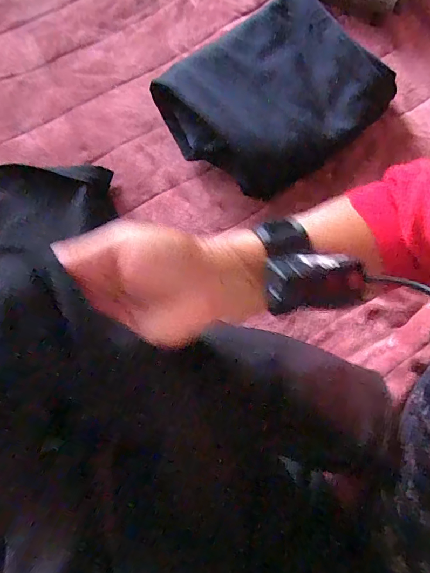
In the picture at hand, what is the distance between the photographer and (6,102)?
67.0 centimetres

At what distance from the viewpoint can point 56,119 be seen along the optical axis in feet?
2.177

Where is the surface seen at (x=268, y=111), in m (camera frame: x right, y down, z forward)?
(0.073, -0.238, 0.574)

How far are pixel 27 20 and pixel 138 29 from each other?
19.2 cm

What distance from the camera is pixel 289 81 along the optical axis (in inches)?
22.98

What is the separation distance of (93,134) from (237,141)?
0.229 meters

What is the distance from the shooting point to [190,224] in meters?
0.603

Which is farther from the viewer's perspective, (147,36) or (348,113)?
(147,36)

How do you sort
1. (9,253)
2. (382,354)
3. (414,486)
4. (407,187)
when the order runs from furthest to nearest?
(9,253) → (382,354) → (414,486) → (407,187)

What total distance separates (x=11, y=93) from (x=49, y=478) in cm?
57.1

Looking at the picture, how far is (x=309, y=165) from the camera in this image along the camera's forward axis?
600 mm

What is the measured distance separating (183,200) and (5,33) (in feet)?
1.436

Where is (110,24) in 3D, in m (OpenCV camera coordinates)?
(-0.174, -0.438, 0.714)

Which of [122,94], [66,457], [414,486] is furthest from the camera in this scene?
[122,94]

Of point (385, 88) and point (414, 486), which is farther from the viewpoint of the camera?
point (385, 88)

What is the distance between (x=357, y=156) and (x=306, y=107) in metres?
0.103

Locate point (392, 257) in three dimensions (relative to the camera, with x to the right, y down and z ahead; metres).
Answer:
(0.133, -0.022, 0.311)

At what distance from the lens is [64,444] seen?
474 millimetres

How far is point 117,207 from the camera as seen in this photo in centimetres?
60.7

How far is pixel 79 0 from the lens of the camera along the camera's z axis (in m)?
0.725

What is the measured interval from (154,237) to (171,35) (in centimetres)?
56.8

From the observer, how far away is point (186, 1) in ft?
2.369

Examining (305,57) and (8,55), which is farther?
(8,55)
